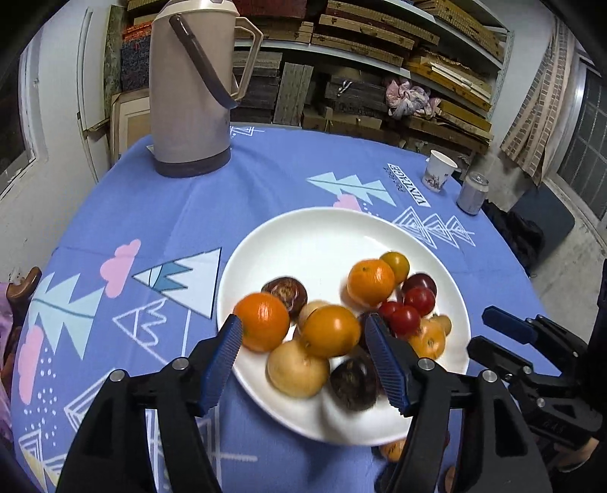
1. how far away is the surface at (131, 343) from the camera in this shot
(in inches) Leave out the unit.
7
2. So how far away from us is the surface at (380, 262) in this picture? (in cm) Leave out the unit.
22
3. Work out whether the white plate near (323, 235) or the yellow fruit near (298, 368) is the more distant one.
white plate
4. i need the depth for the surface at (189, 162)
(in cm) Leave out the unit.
34
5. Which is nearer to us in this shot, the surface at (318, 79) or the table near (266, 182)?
table near (266, 182)
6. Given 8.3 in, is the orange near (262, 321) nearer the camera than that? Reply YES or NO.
YES
